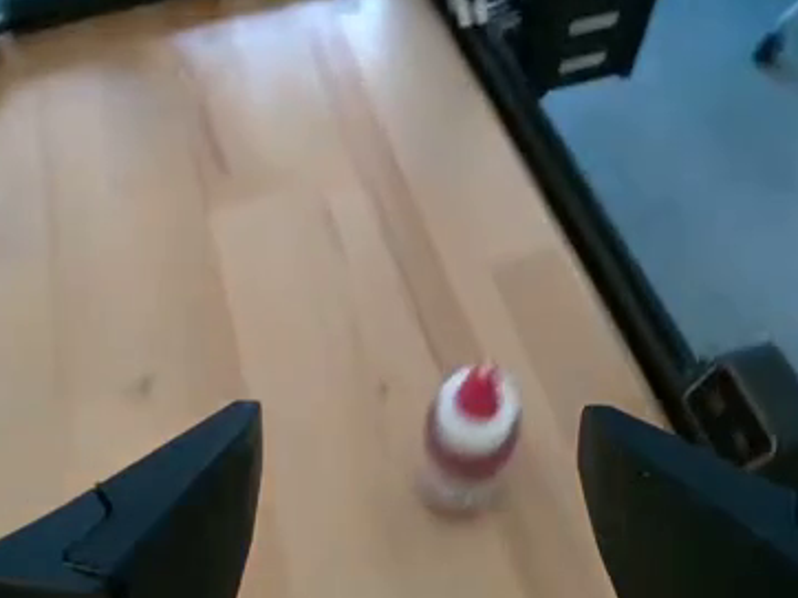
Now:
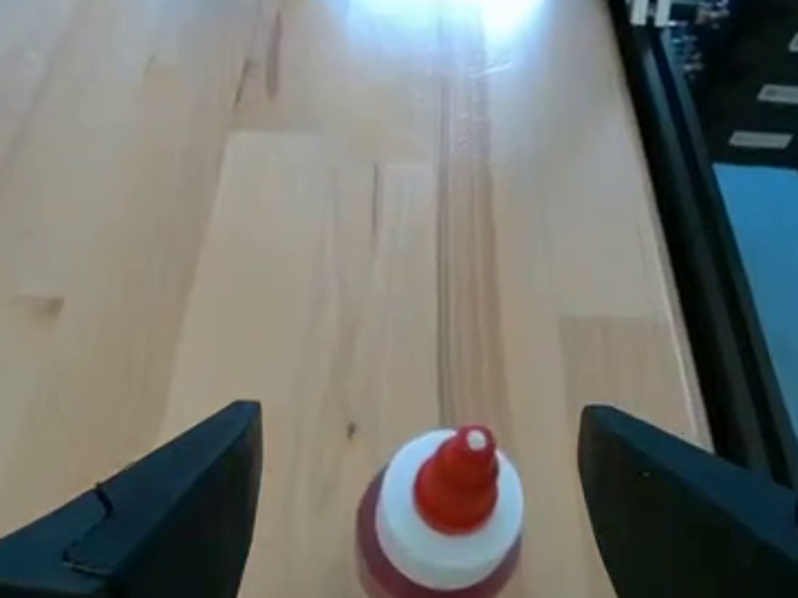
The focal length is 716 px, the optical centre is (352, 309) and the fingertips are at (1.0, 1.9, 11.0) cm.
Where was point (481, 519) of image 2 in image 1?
[498, 407]
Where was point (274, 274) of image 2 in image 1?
[287, 305]
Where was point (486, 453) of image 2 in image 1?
[493, 372]
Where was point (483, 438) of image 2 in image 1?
[491, 363]
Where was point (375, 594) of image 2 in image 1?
[447, 469]
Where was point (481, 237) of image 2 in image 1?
[415, 228]
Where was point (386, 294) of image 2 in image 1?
[368, 293]
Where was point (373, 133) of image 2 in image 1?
[310, 176]
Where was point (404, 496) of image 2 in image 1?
[455, 409]
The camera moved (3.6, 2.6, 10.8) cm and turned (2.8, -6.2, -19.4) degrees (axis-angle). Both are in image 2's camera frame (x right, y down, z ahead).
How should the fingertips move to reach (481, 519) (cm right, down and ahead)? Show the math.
Same point in image 1: (498, 407)
Lens distortion: small
Without the rotation = (498, 407) rotated by (-2.8, 6.2, 19.4) degrees = (532, 503)
Disparity in x = 532 − 481 = 51 px
Pixels from centre = 532 − 352 = 180 px
Depth = (focal length × move right − pixels from centre × move ahead) / disparity = (716 × 3.6 − 180 × 10.8) / 51 = (2577.6 − 1944) / 51 = 633.6 / 51 = 12.4 cm
Right of the camera = (x − centre x) × depth / focal length = (481 − 352) × 12.4 / 716 = 2.2 cm
Down from the camera = (y − centre y) × depth / focal length = (519 − 309) × 12.4 / 716 = 3.6 cm
Offset = (right, down, depth) − fingertips = (2.2, 3.6, 12.4) − (1.0, 1.9, 11.0) = (1.2, 1.7, 1.4) cm
If I closed now, would that point be between the fingertips? no
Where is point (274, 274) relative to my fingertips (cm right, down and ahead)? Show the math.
Same point in image 1: (287, 305)
Lens distortion: small
Without the rotation = (287, 305) rotated by (-2.8, 6.2, 19.4) degrees = (362, 331)
Disparity in x = 362 − 274 = 88 px
Pixels from centre = 362 − 352 = 10 px
Depth = (focal length × move right − pixels from centre × move ahead) / disparity = (716 × 3.6 − 10 × 10.8) / 88 = (2577.6 − 108) / 88 = 2469.6 / 88 = 28.1 cm
Right of the camera = (x − centre x) × depth / focal length = (274 − 352) × 28.1 / 716 = -3.1 cm
Down from the camera = (y − centre y) × depth / focal length = (274 − 309) × 28.1 / 716 = -1.4 cm
Offset = (right, down, depth) − fingertips = (-3.1, -1.4, 28.1) − (1.0, 1.9, 11.0) = (-4.1, -3.3, 17.1) cm
If I closed now, would that point be between the fingertips? no
